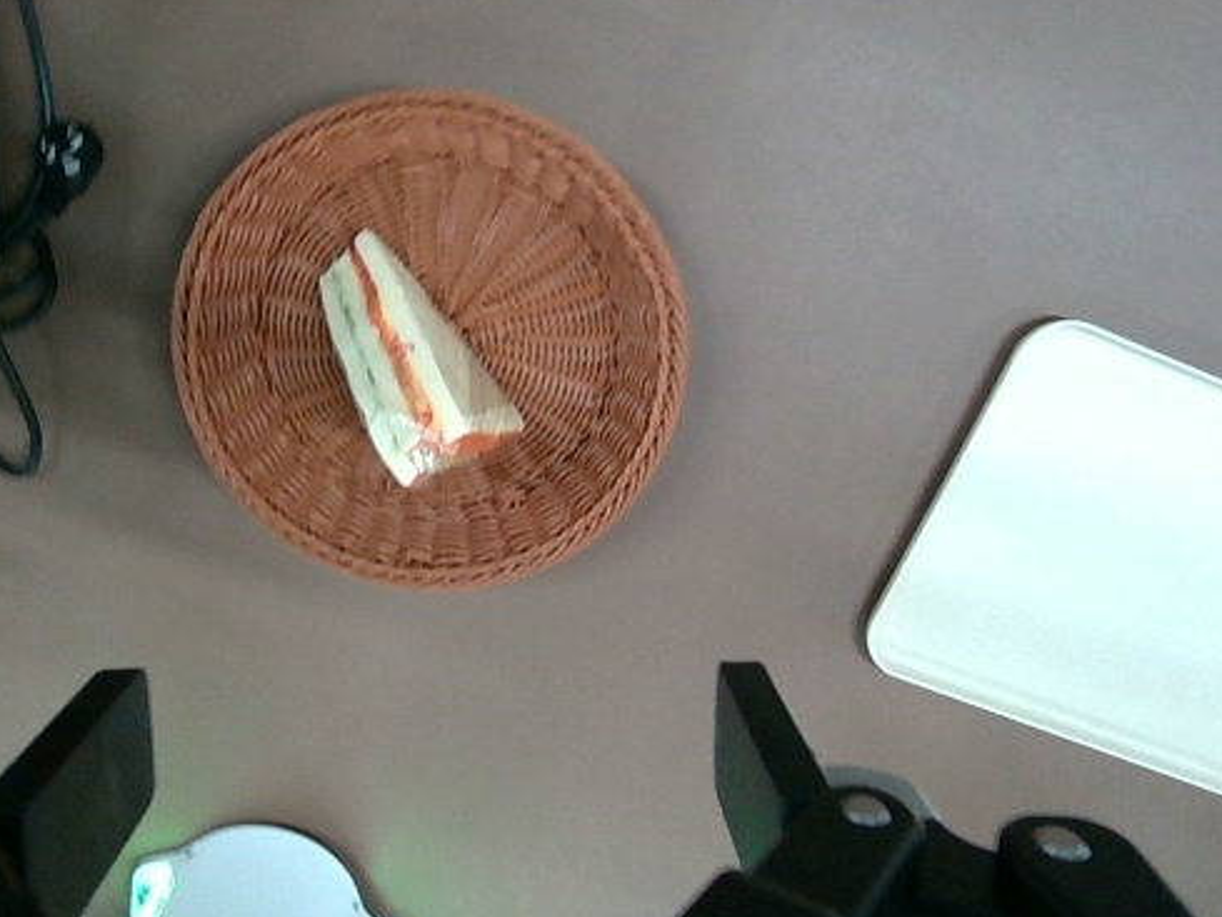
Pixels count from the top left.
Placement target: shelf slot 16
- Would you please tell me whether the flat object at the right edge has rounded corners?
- Yes, it does.
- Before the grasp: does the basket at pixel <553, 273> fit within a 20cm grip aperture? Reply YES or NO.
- NO
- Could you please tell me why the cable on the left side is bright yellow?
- The cable on the left is actually black or very dark, not bright yellow.
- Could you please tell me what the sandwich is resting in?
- A round wicker basket
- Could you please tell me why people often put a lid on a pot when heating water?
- A lid keeps the heat in, so the water boils faster.
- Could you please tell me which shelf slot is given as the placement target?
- The placement target is shelf slot 16.
